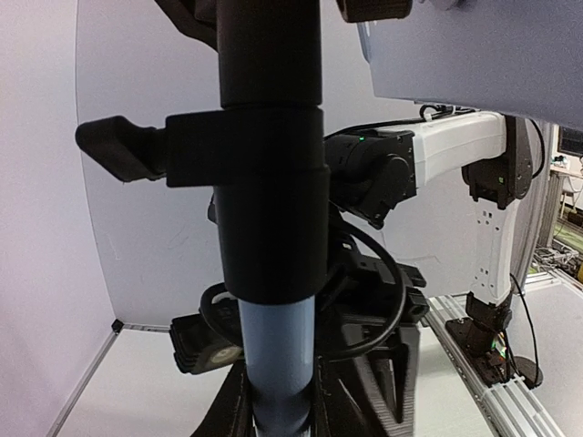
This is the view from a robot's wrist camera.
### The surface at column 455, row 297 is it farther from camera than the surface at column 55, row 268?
Yes.

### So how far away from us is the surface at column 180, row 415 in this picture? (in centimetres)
41.4

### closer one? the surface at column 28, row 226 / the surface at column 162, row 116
surface at column 28, row 226

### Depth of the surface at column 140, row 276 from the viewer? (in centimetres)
62.5

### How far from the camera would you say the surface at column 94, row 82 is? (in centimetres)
49.8

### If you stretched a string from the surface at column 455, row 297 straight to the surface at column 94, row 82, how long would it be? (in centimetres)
95.0

